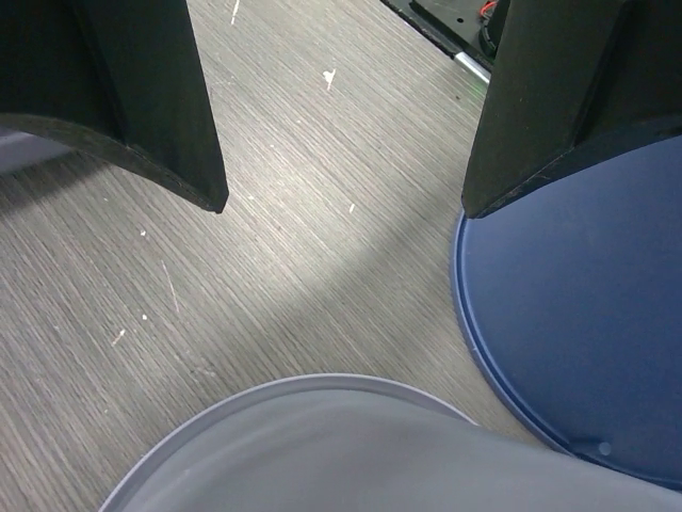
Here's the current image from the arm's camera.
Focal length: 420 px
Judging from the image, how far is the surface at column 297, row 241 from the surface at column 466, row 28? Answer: 9.9 inches
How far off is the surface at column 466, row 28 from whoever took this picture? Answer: 14.3 inches
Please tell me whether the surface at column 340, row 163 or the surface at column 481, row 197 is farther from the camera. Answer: the surface at column 340, row 163
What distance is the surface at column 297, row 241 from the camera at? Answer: 10.8 inches
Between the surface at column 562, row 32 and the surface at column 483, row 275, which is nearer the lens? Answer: the surface at column 562, row 32
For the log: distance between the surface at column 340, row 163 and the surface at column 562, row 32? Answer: 8.8 inches
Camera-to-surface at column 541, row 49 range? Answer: 3.6 inches
